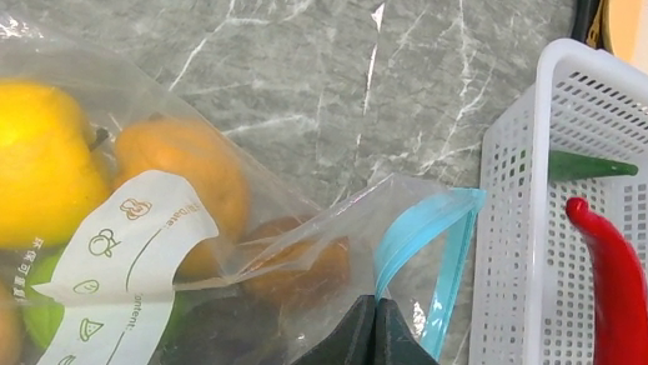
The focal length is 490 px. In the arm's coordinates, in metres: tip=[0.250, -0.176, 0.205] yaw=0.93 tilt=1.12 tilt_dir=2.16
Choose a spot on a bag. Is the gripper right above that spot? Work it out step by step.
Bag: at (165, 265)
Where the gripper would land: (218, 310)
Gap right in the image: about -0.039 m
Gap up in the image: about 0.021 m
Image right, in the arm's axes = (cos(yaw), sin(yaw)) = (cos(0.93), sin(0.93)) = (0.598, 0.802)
Image up, in the arm's axes = (-sin(yaw), cos(yaw)) = (-0.802, 0.598)
Move = gap right * image right + gap up * image up = -0.039 * (0.598, 0.802) + 0.021 * (-0.802, 0.598) = (-0.040, -0.019) m
New position = tip + move = (0.250, -0.176) + (-0.040, -0.019) = (0.210, -0.195) m
Length of the move = sqrt((-0.040)^2 + (-0.019)^2) = 0.044 m
Lined up (within 0.02 m)? 0.044 >= 0.02, so no
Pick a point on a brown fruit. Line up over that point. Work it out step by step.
Brown fruit: at (284, 288)
Where the gripper would land: (218, 310)
Gap right in the image: about 0.041 m
Gap up in the image: about 0.015 m
Image right, in the arm's axes = (cos(yaw), sin(yaw)) = (cos(0.93), sin(0.93)) = (0.598, 0.802)
Image up, in the arm's axes = (-sin(yaw), cos(yaw)) = (-0.802, 0.598)
Move = gap right * image right + gap up * image up = 0.041 * (0.598, 0.802) + 0.015 * (-0.802, 0.598) = (0.012, 0.042) m
New position = tip + move = (0.250, -0.176) + (0.012, 0.042) = (0.262, -0.134) m
Length of the move = sqrt(0.012^2 + 0.042^2) = 0.044 m
Lined up before the move (within 0.02 m)? 0.044 >= 0.02, so no
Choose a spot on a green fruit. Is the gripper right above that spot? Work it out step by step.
Green fruit: at (43, 316)
Where the gripper would land: (218, 310)
Gap right in the image: about -0.087 m
Gap up in the image: about -0.005 m
Image right, in the arm's axes = (cos(yaw), sin(yaw)) = (cos(0.93), sin(0.93)) = (0.598, 0.802)
Image up, in the arm's axes = (-sin(yaw), cos(yaw)) = (-0.802, 0.598)
Move = gap right * image right + gap up * image up = -0.087 * (0.598, 0.802) + (-0.005) * (-0.802, 0.598) = (-0.048, -0.073) m
New position = tip + move = (0.250, -0.176) + (-0.048, -0.073) = (0.202, -0.249) m
Length of the move = sqrt((-0.048)^2 + (-0.073)^2) = 0.087 m
Lined up (within 0.02 m)? 0.087 >= 0.02, so no
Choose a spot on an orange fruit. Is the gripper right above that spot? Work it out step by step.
Orange fruit: at (187, 148)
Where the gripper would land: (218, 310)
Gap right in the image: about -0.026 m
Gap up in the image: about 0.094 m
Image right, in the arm's axes = (cos(yaw), sin(yaw)) = (cos(0.93), sin(0.93)) = (0.598, 0.802)
Image up, in the arm's axes = (-sin(yaw), cos(yaw)) = (-0.802, 0.598)
Move = gap right * image right + gap up * image up = -0.026 * (0.598, 0.802) + 0.094 * (-0.802, 0.598) = (-0.091, 0.035) m
New position = tip + move = (0.250, -0.176) + (-0.091, 0.035) = (0.159, -0.141) m
Length of the move = sqrt((-0.091)^2 + 0.035^2) = 0.097 m
Lined up (within 0.02 m)? 0.097 >= 0.02, so no
